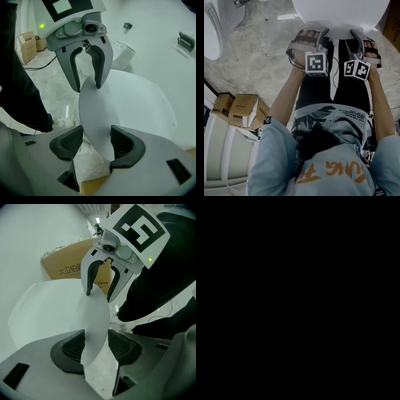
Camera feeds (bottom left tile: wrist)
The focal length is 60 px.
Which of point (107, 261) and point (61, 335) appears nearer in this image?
point (61, 335)

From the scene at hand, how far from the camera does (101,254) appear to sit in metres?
0.093

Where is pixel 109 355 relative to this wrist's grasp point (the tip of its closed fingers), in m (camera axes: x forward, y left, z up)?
(0.270, -0.089, -0.390)

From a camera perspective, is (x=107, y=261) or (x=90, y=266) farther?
(x=107, y=261)

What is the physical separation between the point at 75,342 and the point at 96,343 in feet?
0.144

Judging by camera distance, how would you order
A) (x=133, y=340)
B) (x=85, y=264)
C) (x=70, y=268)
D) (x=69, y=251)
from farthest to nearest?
1. (x=70, y=268)
2. (x=69, y=251)
3. (x=85, y=264)
4. (x=133, y=340)

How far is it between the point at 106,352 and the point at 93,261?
1.938 feet

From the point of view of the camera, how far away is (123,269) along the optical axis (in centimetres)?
10.1

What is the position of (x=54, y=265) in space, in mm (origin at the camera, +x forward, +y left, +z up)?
(490, 493, 420)

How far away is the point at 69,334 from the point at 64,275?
2.424 feet

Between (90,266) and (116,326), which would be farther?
(116,326)

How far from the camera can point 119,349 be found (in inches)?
2.43

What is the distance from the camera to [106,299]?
154 mm

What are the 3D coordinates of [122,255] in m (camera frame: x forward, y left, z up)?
(0.078, -0.042, 0.077)

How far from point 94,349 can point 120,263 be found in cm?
16.2

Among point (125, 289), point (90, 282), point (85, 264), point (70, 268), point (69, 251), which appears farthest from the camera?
point (125, 289)

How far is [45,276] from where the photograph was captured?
549 millimetres

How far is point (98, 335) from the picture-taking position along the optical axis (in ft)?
0.323

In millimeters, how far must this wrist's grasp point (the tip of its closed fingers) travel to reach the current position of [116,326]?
515

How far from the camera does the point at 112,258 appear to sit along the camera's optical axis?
0.091 metres

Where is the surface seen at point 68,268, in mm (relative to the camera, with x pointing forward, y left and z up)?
(527, 311, 360)

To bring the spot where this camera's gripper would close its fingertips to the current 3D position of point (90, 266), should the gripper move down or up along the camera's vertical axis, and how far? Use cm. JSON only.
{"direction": "up", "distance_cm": 12.9}

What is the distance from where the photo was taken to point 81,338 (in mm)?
77

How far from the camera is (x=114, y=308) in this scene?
675 millimetres

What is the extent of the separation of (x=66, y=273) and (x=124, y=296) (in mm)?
796

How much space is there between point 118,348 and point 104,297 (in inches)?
4.82

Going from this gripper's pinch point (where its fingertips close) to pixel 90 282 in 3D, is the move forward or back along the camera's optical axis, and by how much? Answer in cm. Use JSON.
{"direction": "forward", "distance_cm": 2.4}
